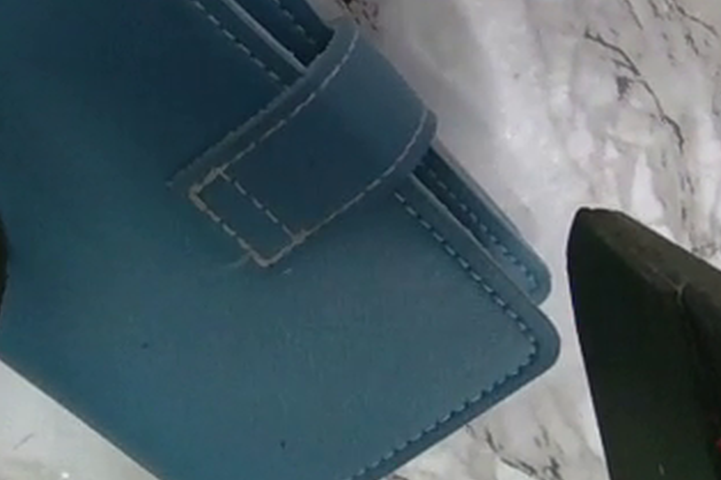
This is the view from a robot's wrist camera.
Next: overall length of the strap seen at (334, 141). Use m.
approximately 0.034 m
